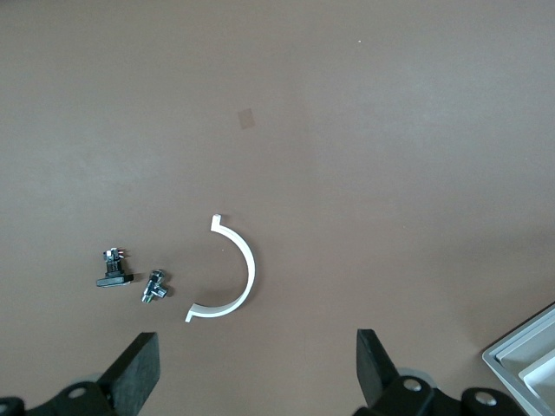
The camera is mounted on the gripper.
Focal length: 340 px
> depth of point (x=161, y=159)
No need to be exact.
57 centimetres
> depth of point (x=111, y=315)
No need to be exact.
61 centimetres
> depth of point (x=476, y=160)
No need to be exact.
53 centimetres
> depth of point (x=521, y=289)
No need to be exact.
55 centimetres
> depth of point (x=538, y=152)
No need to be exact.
52 centimetres
